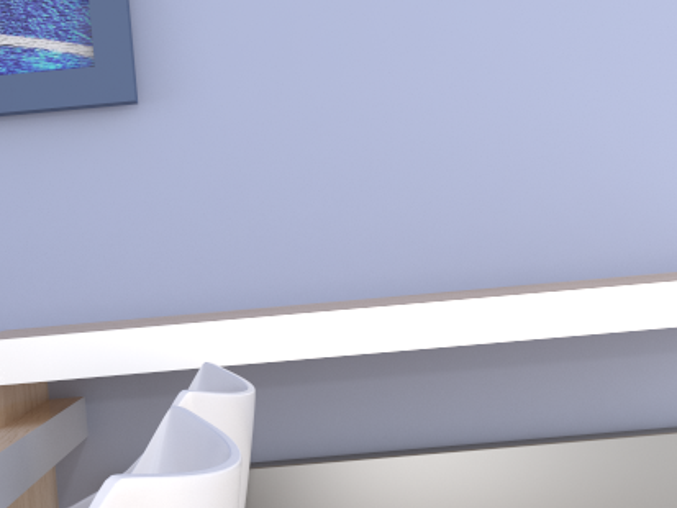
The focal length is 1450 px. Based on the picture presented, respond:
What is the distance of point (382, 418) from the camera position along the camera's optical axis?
2.42 metres

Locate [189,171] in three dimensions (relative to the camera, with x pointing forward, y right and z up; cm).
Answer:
(242, -25, 14)

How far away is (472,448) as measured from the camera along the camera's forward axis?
7.74ft

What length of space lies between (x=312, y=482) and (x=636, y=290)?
2.14 feet

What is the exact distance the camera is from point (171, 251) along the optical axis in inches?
95.0

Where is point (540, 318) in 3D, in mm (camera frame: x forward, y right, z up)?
(1974, 270, -88)

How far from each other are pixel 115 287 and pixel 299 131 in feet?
1.32

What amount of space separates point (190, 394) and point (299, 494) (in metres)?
0.95

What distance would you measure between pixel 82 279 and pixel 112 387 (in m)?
0.19

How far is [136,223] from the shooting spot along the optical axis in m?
2.41

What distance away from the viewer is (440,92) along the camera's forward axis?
243 cm

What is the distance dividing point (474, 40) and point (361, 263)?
0.41m

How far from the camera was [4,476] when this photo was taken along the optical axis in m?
1.68

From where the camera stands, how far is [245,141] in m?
2.42

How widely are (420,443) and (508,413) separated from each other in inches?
6.1

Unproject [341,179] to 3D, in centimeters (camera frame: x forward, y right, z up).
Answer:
(243, 0, 12)

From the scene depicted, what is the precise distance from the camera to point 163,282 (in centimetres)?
241

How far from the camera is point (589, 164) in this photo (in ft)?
8.01
